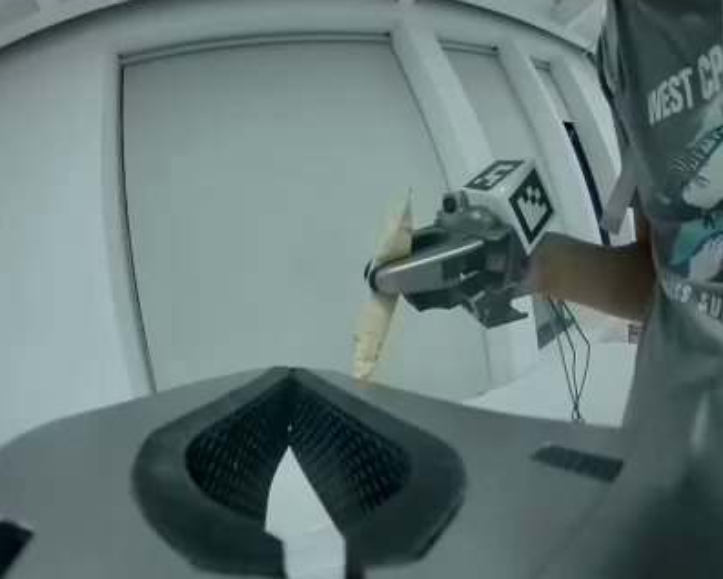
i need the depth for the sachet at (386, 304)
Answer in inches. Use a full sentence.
The camera is separated from the sachet at (386, 304) by 10.6in.
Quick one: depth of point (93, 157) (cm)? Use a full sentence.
Looking through the camera, point (93, 157) is about 62.0cm away.
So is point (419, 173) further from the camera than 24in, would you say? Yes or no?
Yes
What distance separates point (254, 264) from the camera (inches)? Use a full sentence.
Point (254, 264) sits 39.4in from the camera.
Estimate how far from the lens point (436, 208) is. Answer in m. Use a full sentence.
The camera is separated from point (436, 208) by 1.310m.
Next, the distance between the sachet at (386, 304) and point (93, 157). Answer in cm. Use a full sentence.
The sachet at (386, 304) and point (93, 157) sit about 115.2cm from each other.
